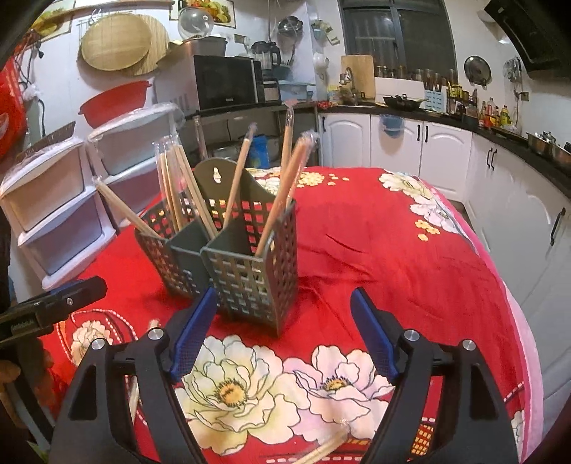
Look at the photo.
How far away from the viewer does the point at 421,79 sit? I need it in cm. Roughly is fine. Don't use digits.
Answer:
one hundred thirty-three centimetres
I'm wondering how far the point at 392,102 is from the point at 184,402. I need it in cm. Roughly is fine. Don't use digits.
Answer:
one hundred eighty-three centimetres
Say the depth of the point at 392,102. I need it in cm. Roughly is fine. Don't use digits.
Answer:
one hundred twenty-six centimetres
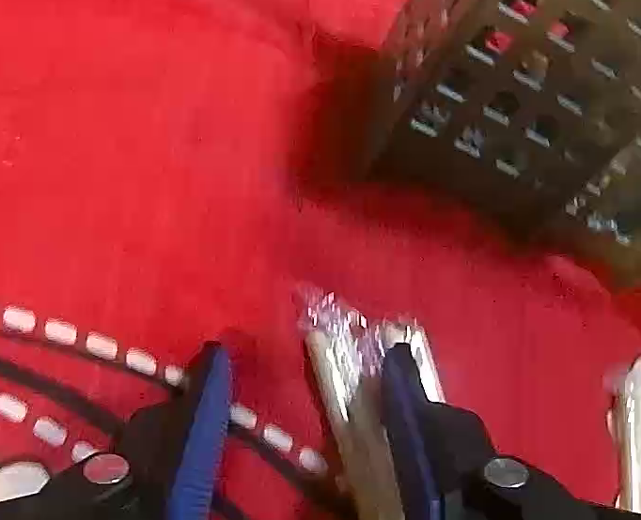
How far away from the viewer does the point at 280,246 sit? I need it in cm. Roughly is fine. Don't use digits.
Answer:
fourteen centimetres
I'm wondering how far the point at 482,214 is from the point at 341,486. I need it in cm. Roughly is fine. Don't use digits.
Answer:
nine centimetres
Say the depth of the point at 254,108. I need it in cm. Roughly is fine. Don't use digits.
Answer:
fifteen centimetres
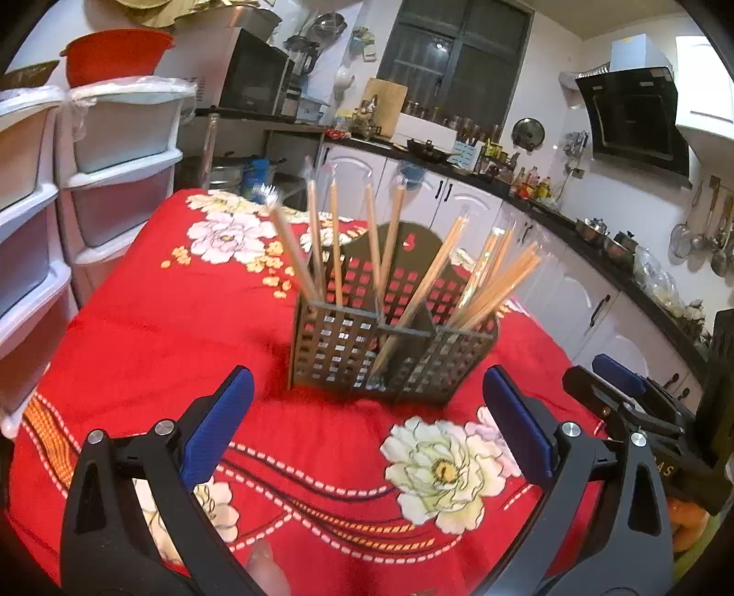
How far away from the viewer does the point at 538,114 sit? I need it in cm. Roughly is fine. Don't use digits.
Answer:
one hundred seventy centimetres
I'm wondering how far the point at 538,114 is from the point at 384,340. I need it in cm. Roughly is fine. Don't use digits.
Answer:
two hundred fifty-six centimetres
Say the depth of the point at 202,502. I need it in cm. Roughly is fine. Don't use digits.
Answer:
fourteen centimetres
